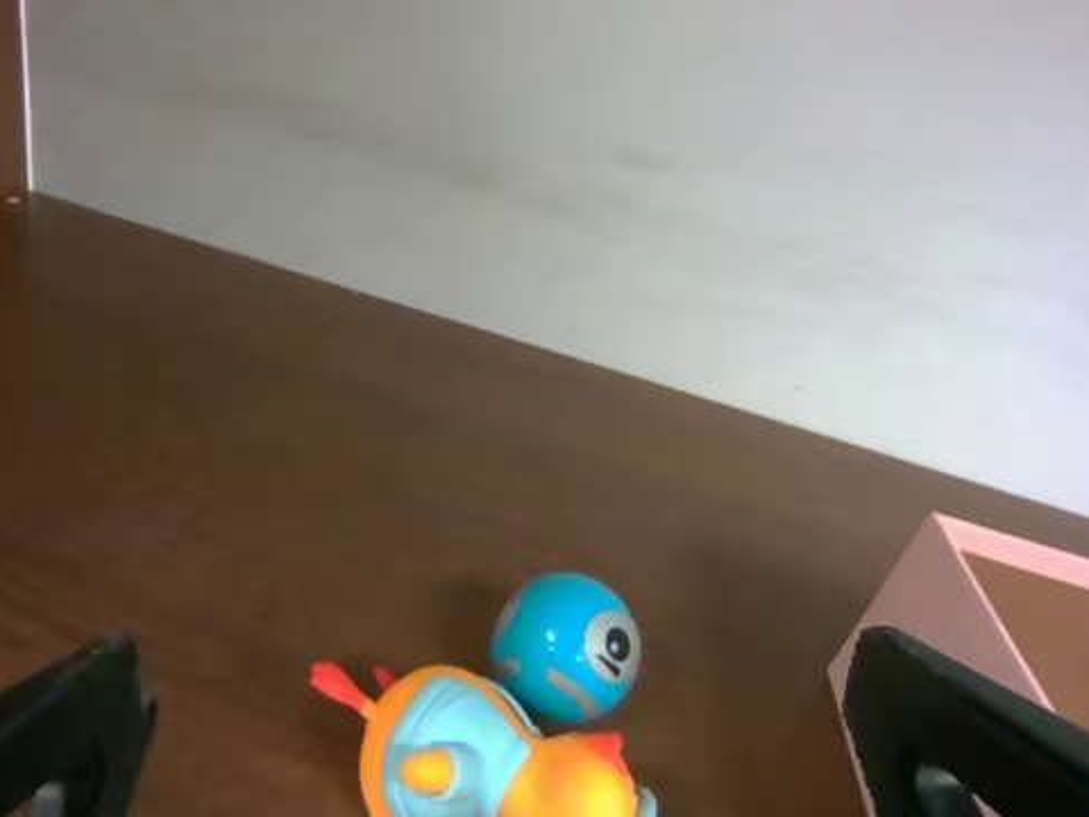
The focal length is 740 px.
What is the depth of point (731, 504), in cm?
48.2
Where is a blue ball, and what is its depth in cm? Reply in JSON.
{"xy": [566, 634], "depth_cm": 27.2}
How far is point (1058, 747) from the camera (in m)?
0.063
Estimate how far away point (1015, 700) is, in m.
0.071
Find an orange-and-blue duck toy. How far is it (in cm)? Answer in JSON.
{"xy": [461, 759], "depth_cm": 22.1}
